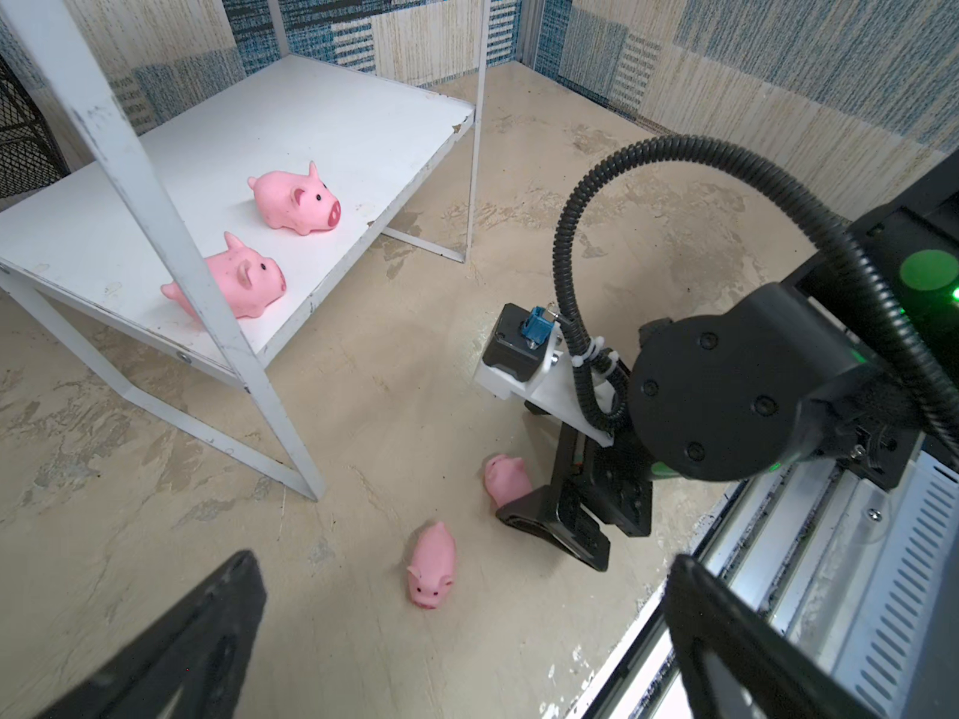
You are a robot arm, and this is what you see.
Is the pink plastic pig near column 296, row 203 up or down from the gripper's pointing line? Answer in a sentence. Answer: For pointing at the pink plastic pig near column 296, row 203, the required vertical shift in the gripper's frame is up.
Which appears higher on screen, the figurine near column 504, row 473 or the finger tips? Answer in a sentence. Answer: The figurine near column 504, row 473 is higher in the photo.
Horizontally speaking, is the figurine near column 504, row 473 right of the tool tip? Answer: Yes
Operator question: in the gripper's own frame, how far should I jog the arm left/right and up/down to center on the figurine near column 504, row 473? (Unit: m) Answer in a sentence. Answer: In the tool frame, pointing the fingers straight at the figurine near column 504, row 473 calls for a shift of 0.033 m to the right and 0.145 m down.
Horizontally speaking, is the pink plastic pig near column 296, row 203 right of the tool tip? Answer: No
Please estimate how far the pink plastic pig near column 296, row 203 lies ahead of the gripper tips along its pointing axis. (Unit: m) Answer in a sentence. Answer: Measured along the approach axis, the fingertips are short of the pink plastic pig near column 296, row 203 by 0.175 m.
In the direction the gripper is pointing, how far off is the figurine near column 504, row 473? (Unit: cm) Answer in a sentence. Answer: The forward offset of the figurine near column 504, row 473 from the gripper's fingertips along the approach axis is 18.9 cm.
